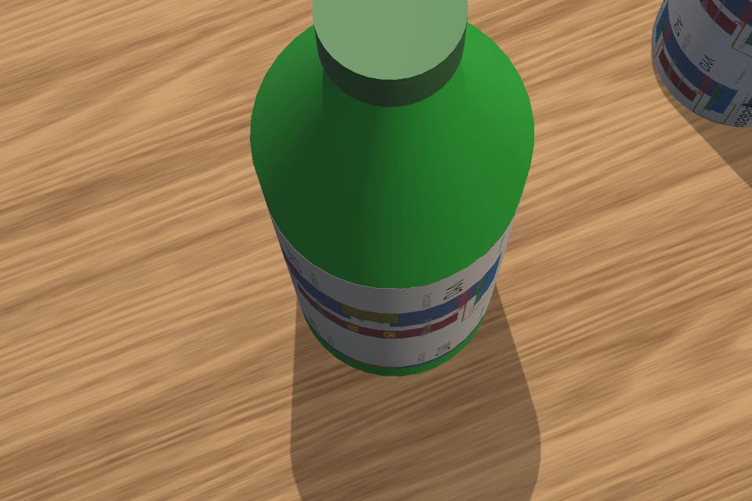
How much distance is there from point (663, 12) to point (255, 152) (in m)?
0.201

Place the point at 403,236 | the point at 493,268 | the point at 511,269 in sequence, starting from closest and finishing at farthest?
the point at 403,236 < the point at 493,268 < the point at 511,269

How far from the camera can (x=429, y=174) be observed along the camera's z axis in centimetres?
26.0

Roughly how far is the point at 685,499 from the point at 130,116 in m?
0.241

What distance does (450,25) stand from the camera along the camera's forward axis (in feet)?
0.748

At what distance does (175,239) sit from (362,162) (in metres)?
0.188

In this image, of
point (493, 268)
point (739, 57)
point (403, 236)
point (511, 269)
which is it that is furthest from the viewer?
point (511, 269)

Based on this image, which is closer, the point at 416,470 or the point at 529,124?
the point at 529,124

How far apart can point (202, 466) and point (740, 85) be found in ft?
0.735

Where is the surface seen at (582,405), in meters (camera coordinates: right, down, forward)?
(0.071, 0.054, 0.411)

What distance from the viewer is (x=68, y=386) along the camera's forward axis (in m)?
0.417

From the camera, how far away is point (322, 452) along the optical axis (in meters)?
0.409

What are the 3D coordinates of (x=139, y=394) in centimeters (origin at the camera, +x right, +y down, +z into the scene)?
(-8.2, 5.0, 41.5)

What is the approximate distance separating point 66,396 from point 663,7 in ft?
0.826

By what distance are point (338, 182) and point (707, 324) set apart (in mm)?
203

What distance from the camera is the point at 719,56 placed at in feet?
1.290

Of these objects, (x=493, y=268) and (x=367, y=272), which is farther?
(x=493, y=268)

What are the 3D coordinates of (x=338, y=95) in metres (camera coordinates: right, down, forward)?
(-0.008, -0.032, 0.249)

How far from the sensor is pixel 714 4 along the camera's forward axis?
374mm

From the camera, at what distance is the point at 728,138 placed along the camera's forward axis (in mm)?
438

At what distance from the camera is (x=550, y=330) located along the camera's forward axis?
419mm

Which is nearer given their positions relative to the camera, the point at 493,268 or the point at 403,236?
the point at 403,236

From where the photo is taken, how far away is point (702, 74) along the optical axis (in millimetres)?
409
